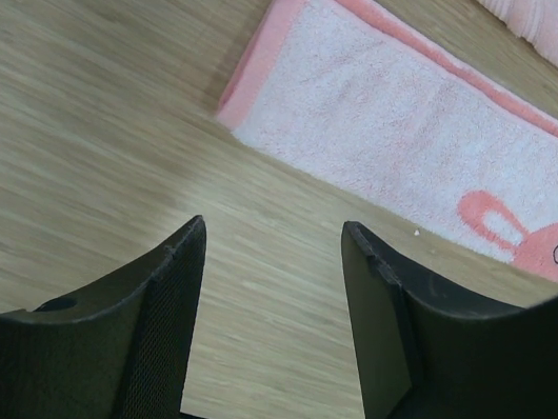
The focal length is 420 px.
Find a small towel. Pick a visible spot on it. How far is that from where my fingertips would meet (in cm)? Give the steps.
Where the fingertips would meet: pixel (276, 225), depth ≈ 14.9 cm
Small towel: pixel (340, 93), depth ≈ 29.7 cm
Ahead = object depth − fingertip depth = 29.7 − 14.9 = 14.8 cm
Right of the fingertips ≈ 4.2 cm
Down from the fingertips ≈ -7.7 cm
Distance = √(ahead² + right² + down²) = √(14.8² + 4.2² + (-7.7)²) = 17.2 cm
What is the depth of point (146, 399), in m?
0.082
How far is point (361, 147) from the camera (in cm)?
31.0
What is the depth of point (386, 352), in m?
0.091
